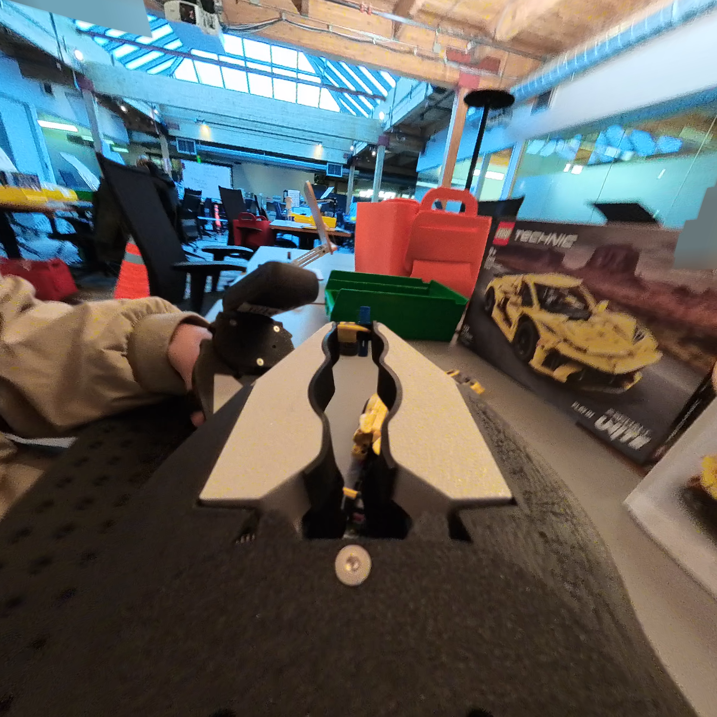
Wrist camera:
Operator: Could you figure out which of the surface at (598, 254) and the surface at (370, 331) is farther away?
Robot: surface at (598, 254)
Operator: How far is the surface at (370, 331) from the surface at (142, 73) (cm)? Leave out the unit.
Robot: 727.9
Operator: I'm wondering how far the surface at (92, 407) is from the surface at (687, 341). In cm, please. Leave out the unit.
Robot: 63.7
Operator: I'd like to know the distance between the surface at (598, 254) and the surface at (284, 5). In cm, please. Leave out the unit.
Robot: 568.4
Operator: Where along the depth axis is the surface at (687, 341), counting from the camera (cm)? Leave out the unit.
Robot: 32.9
